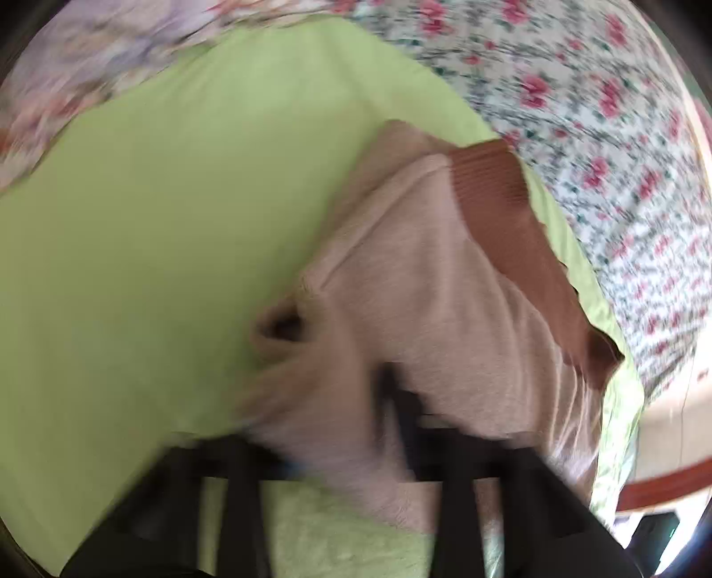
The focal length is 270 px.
How much distance separates the camera from point (233, 327)? It's about 110 mm away.
What depth does the camera see point (238, 97) at? Close to 139 mm.
Distance from point (238, 97) to point (176, 360)? The distance is about 170 mm.
I want to know how far point (153, 451) is from point (221, 145). Somewhere around 158 mm.
What's the distance from my viewpoint to point (153, 451)? I'd say 76 mm.
How far back from the lens is point (221, 145)? Approximately 128 mm.
Depth of point (176, 360) from the viewer? Depth: 94 mm.
